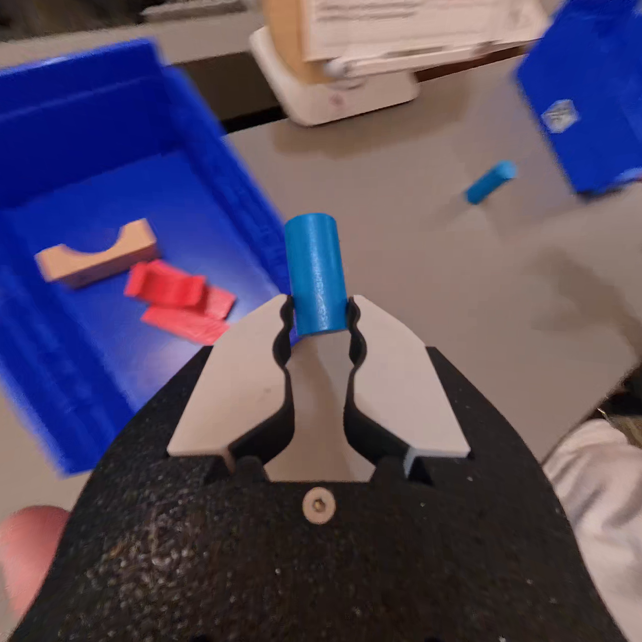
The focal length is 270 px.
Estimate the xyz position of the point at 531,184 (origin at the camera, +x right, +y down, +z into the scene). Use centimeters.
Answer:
(36.1, -23.5, 46.2)

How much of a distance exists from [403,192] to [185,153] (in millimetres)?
294

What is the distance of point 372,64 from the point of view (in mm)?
283

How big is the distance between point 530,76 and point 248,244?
60.1 cm

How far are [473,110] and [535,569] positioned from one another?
0.629 metres

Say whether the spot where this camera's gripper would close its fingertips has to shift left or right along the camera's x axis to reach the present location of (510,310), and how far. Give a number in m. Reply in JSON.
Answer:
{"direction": "right", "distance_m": 0.281}

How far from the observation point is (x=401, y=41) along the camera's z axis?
0.292 meters

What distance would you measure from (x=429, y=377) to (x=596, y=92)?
628 millimetres

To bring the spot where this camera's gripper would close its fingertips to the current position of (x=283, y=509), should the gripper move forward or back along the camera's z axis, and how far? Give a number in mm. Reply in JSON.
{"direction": "back", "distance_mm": 95}

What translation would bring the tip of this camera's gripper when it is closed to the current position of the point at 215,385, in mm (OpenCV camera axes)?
(-30, 29, -65)

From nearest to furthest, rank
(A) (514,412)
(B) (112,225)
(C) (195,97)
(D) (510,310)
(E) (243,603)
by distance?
(E) (243,603)
(C) (195,97)
(B) (112,225)
(A) (514,412)
(D) (510,310)

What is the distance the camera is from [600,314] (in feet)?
1.436

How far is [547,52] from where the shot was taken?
1.479ft

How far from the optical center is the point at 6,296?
8.06 inches

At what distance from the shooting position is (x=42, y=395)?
181 mm

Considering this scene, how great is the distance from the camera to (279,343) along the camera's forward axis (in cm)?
9.7

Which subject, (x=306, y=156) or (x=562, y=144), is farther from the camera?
(x=562, y=144)

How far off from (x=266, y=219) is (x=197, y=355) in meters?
0.188

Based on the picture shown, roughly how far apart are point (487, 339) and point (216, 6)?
6.227 feet

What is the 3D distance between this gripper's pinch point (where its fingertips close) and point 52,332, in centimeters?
23.9

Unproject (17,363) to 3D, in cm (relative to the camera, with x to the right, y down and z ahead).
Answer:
(-20.3, 2.9, 18.0)

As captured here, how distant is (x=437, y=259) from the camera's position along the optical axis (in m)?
0.387

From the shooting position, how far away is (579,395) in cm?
39.5

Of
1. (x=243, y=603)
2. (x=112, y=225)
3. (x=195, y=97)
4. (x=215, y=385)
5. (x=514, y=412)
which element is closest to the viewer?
(x=243, y=603)

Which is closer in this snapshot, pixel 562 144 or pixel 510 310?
pixel 510 310

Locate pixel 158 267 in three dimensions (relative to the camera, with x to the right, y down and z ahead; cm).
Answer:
(-16.9, -5.6, 28.1)

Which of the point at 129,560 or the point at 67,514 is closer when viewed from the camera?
the point at 129,560
